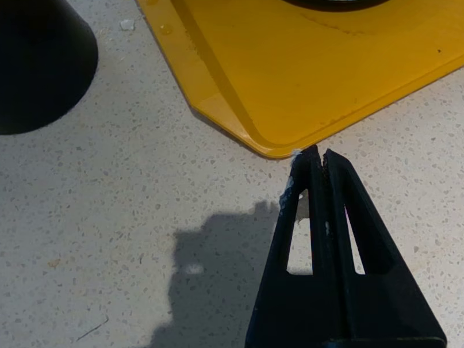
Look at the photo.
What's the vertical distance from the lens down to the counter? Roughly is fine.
It's 0.29 metres up.

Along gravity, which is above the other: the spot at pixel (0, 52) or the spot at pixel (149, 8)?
The spot at pixel (0, 52) is higher.

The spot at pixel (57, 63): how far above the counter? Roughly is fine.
Its height is 0.04 metres.

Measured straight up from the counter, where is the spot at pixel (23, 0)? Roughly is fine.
It's 0.08 metres up.

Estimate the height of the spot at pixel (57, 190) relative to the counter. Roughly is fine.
It's 0.00 metres up.

